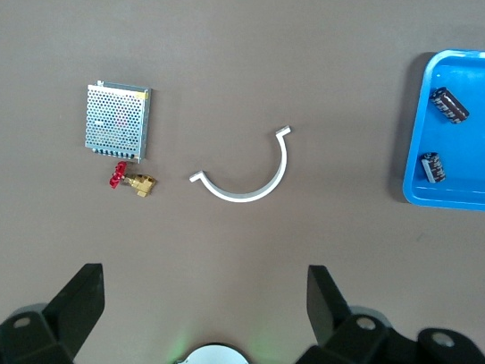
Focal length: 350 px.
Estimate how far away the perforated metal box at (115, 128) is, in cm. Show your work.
Physical span ≈ 12.5 cm
Edges: (113, 156), (119, 84)
Span in the image = sqrt((119 - 113)^2 + (156 - 84)^2) = 72 px
Distance from the camera = focal length * physical span / span in the image = 350 * 12.5 / 72 = 60.8 cm
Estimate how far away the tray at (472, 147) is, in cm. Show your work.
Physical span ≈ 26.2 cm
Edges: (455, 207), (465, 50)
Span in the image = sqrt((465 - 455)^2 + (207 - 50)^2) = 157 px
Distance from the camera = focal length * physical span / span in the image = 350 * 26.2 / 157 = 58.4 cm
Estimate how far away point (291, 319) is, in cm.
69.9
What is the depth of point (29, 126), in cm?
64.0
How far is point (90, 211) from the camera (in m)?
0.671
